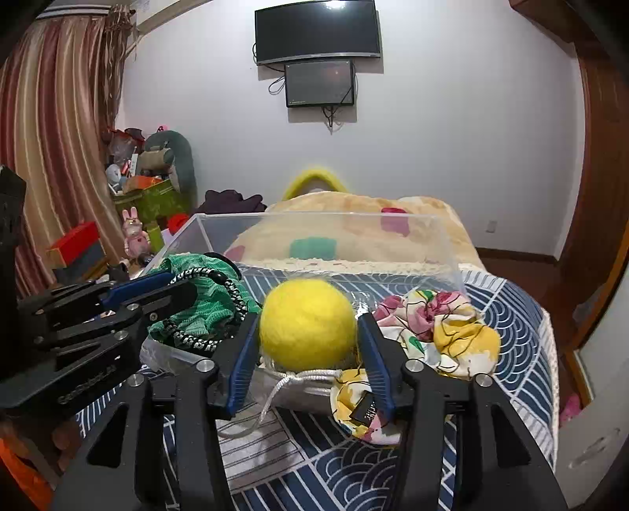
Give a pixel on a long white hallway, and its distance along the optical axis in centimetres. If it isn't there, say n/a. n/a
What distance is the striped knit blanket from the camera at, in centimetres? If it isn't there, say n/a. n/a
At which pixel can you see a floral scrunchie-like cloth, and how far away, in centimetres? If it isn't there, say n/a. x=436, y=329, 10.1 cm
